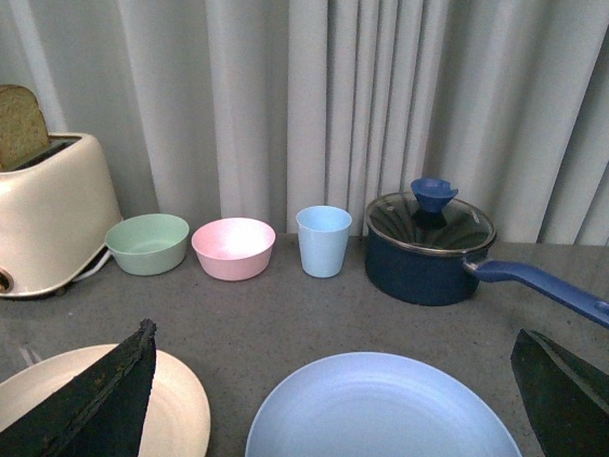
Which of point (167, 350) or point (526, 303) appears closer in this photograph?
point (167, 350)

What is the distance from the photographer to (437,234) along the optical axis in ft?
1.816

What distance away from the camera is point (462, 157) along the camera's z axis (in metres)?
0.658

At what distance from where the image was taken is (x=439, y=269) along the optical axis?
53.3cm

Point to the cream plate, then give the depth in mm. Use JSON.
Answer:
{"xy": [181, 418], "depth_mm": 381}

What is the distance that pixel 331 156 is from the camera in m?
0.655

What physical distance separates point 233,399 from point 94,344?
0.185m

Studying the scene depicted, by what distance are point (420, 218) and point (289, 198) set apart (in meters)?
0.219

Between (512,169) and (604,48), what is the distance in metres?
0.192

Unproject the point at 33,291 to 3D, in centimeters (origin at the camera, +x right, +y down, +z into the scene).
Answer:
(-34.2, 8.0, 52.9)

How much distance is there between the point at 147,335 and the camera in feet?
0.312

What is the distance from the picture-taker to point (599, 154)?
25.26 inches

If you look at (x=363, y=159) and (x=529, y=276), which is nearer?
(x=529, y=276)

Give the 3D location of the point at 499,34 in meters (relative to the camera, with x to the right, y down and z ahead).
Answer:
(0.250, -0.250, 0.565)

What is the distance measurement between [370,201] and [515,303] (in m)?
0.255

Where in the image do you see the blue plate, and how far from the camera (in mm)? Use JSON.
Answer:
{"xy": [387, 435], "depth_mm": 385}

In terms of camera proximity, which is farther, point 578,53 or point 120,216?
point 120,216

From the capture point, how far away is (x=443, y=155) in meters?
0.677

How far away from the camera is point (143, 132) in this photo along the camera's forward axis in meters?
0.653
